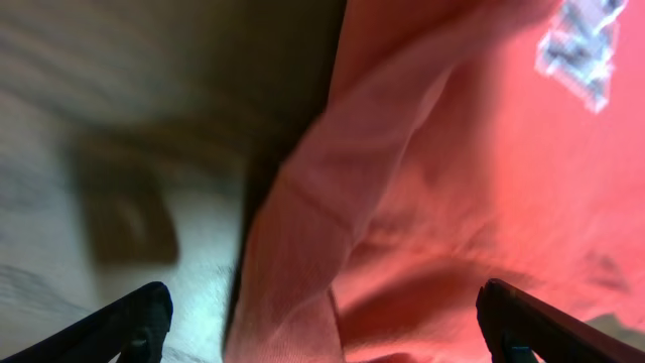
The z-distance from the camera to the surface at (99, 252) is 9.9 centimeters.
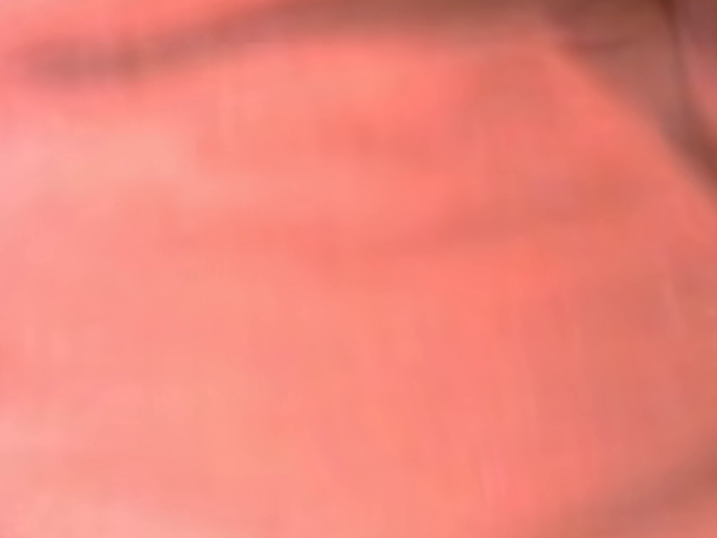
The z-distance from the camera to the surface at (297, 510) is 22.9 centimeters.
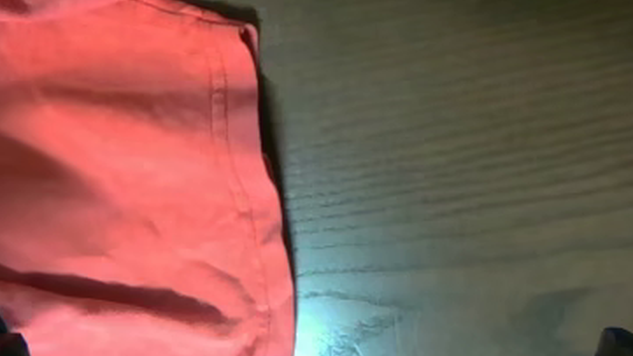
The z-distance from the camera to the surface at (79, 34) is 23.0 centimeters.
